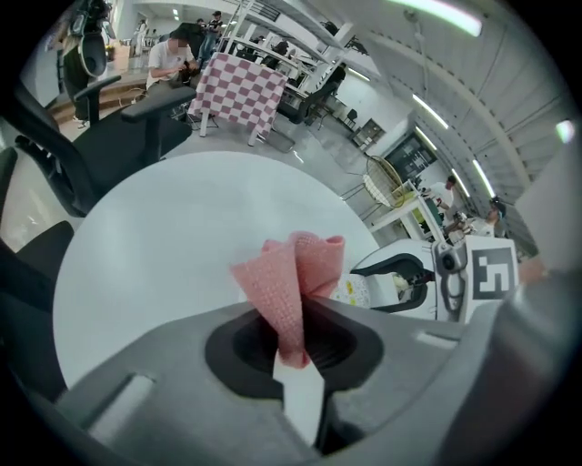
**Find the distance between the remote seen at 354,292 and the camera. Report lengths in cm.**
14.3

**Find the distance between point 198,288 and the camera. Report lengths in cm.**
10.0

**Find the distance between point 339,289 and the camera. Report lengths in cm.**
13.8

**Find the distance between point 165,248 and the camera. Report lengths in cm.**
9.7

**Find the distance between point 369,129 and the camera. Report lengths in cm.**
371.9

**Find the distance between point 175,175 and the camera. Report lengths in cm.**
12.6

